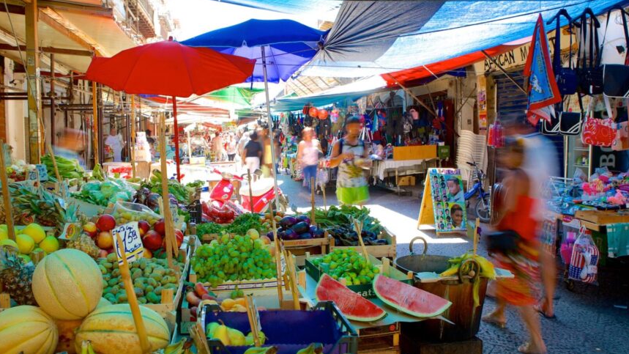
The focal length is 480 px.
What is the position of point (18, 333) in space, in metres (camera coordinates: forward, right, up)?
(1.96, -1.22, -0.64)

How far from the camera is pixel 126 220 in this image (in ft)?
14.4

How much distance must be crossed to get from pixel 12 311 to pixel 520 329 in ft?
15.0

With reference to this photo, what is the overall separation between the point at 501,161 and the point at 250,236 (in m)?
2.54

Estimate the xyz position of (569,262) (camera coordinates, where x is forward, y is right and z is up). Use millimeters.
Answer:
(5970, 3202, -1078)

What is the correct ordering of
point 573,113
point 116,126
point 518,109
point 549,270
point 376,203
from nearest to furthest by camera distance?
point 549,270 < point 573,113 < point 518,109 < point 376,203 < point 116,126

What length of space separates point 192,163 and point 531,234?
14760 millimetres

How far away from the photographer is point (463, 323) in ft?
11.5

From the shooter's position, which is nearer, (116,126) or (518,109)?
(518,109)

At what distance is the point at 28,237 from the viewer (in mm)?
3162

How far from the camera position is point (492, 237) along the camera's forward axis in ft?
14.9

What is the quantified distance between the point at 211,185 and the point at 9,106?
210 inches

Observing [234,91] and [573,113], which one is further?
[234,91]

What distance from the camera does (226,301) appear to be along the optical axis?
3.03 m

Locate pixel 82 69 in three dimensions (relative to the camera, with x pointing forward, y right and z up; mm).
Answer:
(13029, -6292, 2894)

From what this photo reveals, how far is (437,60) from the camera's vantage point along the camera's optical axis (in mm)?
9203

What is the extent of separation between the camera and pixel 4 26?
7964 mm

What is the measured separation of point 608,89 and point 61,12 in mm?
7443

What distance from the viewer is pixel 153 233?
4.06 metres

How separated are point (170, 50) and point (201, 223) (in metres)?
2.36

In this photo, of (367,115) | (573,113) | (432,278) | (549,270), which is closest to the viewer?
(432,278)

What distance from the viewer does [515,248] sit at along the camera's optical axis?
443 centimetres

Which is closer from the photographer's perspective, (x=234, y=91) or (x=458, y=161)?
(x=458, y=161)
